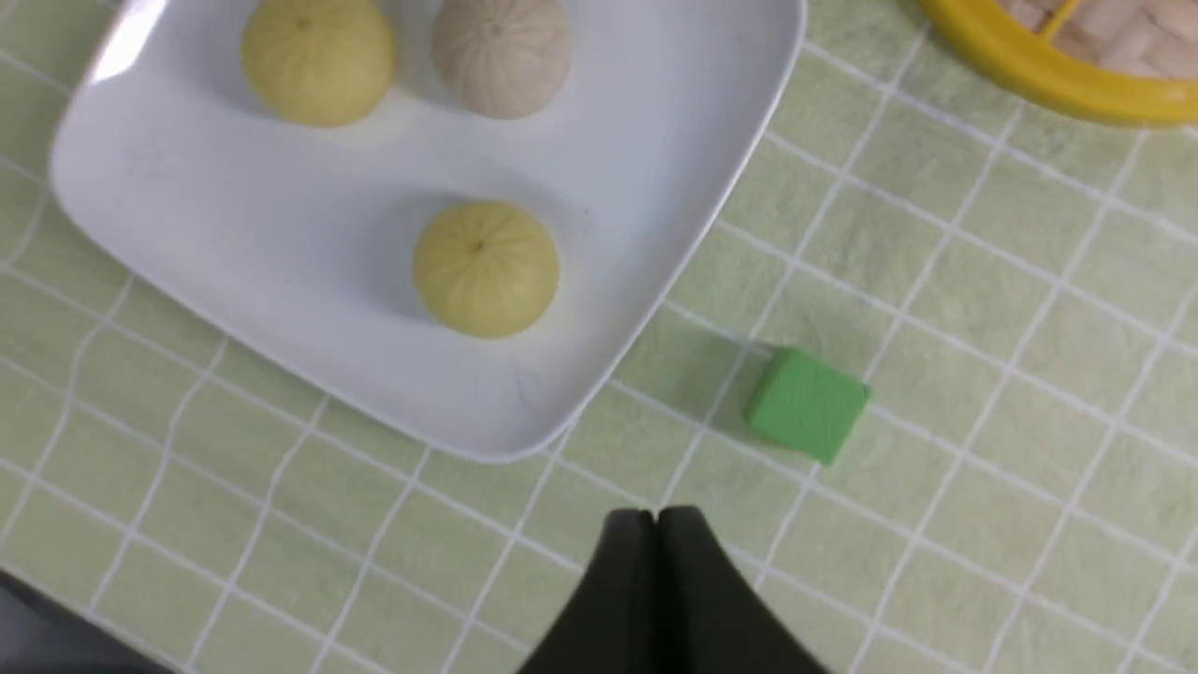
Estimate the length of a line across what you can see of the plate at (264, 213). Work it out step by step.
Real span ≈ 24.8 cm
Edge pixels: (83, 231), (706, 231)
Span in pixels = 706 - 83 = 623 px
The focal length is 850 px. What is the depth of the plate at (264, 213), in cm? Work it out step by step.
Distance = focal length · real span / span in pixels = 850 · 24.8 / 623 = 33.8 cm
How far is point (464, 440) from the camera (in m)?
0.342
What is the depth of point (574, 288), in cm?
34.9
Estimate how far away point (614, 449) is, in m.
0.353
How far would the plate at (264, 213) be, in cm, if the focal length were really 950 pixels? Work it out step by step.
Distance = focal length · real span / span in pixels = 950 · 24.8 / 623 = 37.8 cm
